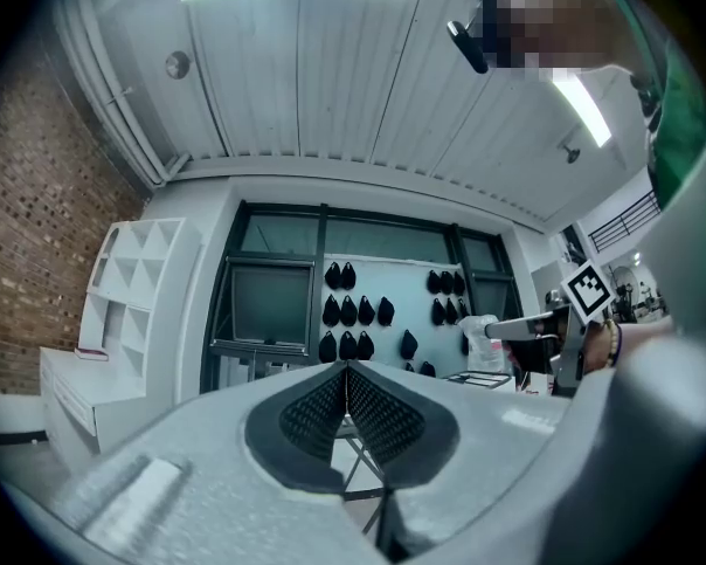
Q1. Is it more than 0.8 m from the camera to the point at column 381, row 232? Write 1 for yes and 0 for no.
A1. 1

Q2. The point at column 381, row 232 from the point at column 479, row 297, distance (metres)? Number only.
A2. 1.48

Q3. Give me the range from the camera to the point at column 303, row 262. Answer in metres. Number only.
A3. 1.57

Q4. Is the point at column 479, row 297 more than 1 m from where the picture was taken? Write 1 for yes and 0 for no.
A4. 1

Q5. the depth at the point at column 281, row 162 (metres)? Number only.
A5. 1.51

